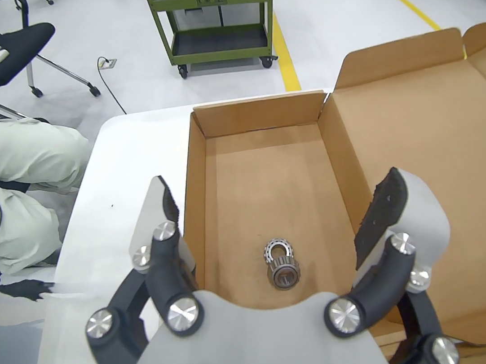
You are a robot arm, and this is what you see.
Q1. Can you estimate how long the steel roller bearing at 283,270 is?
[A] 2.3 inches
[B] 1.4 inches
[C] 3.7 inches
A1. A

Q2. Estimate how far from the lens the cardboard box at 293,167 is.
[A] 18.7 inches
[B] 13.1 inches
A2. B

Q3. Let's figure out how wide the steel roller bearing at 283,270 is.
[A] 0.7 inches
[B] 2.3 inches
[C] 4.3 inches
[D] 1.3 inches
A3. D

